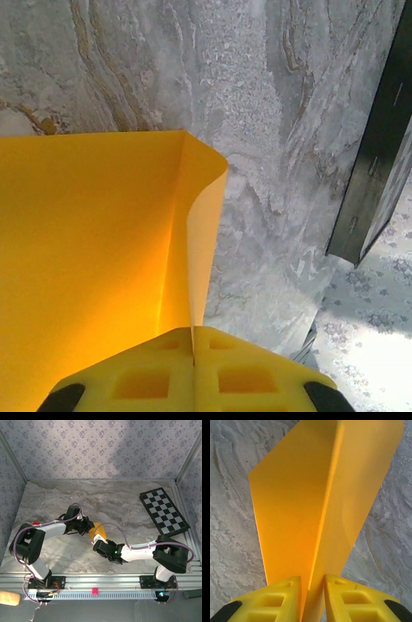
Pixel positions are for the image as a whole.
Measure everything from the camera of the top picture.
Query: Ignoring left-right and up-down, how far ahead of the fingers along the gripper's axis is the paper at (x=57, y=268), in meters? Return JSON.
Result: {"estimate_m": 0.032}
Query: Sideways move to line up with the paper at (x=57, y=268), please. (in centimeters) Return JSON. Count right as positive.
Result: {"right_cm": -4.6}
